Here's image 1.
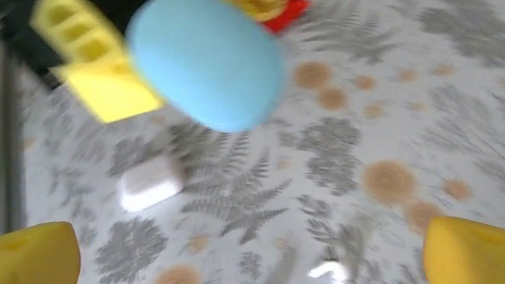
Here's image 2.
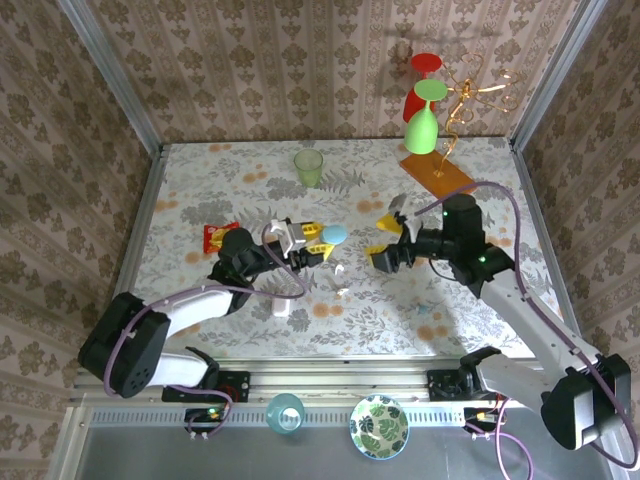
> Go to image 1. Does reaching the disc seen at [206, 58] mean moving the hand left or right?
To line up with the disc seen at [206, 58], the gripper must shift left.
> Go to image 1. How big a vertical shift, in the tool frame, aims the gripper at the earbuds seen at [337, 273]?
Seen from the wrist camera, the earbuds seen at [337, 273] sit off the gripper axis vertically, at 18.3 cm down.
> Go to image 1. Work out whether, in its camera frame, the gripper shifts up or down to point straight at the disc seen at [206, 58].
Judging by the wrist camera, the tool tip reaches alignment with the disc seen at [206, 58] by moving up.
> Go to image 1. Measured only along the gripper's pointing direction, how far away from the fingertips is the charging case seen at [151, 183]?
Along the tool axis, the charging case seen at [151, 183] sits beyond the tool tip by 23.6 cm.
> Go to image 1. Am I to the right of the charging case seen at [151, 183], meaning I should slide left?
Yes.
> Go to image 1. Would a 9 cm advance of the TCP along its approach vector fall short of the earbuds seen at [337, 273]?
Yes.
